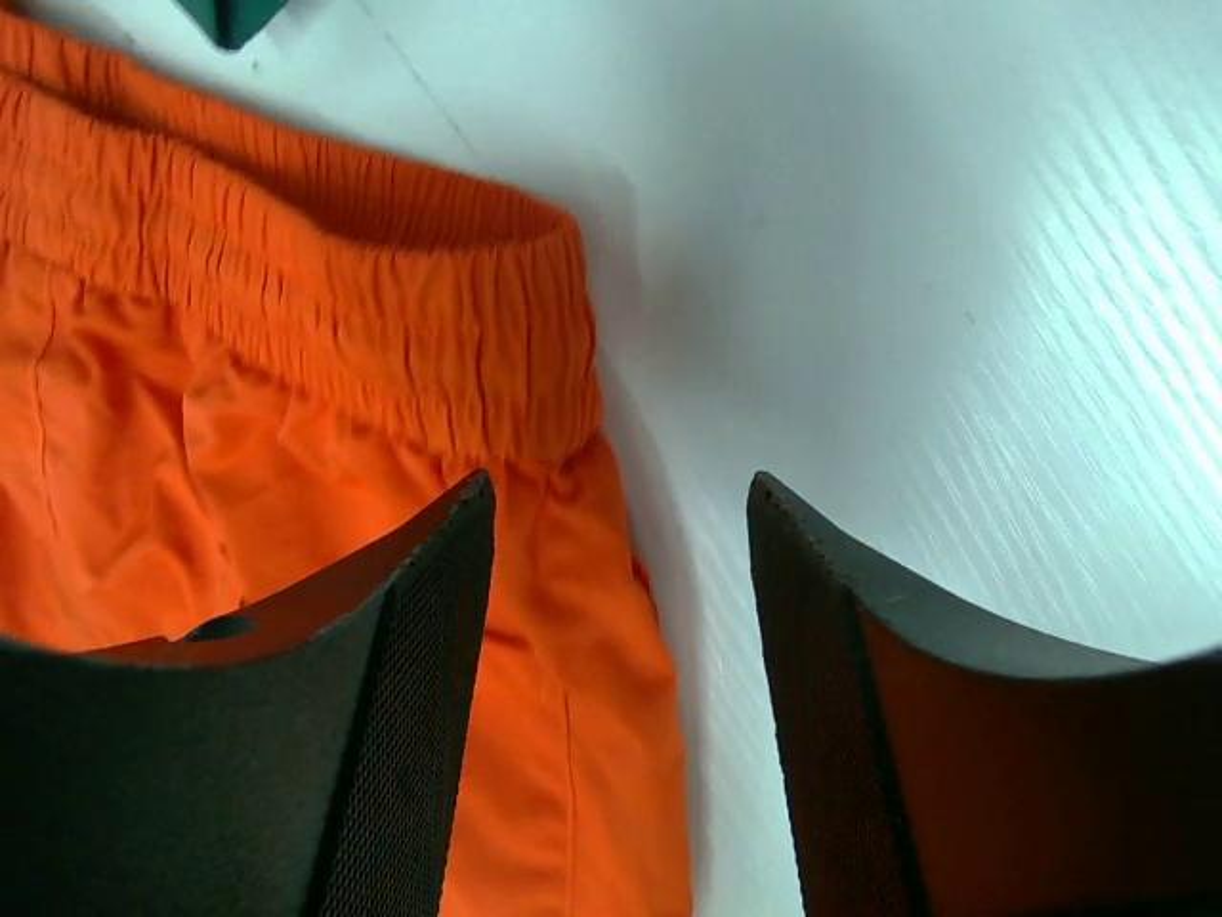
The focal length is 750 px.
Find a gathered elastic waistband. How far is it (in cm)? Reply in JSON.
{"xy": [405, 291], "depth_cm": 19.7}
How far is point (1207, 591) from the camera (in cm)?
16.8
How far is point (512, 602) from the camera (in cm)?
21.1
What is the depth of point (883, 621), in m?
0.075
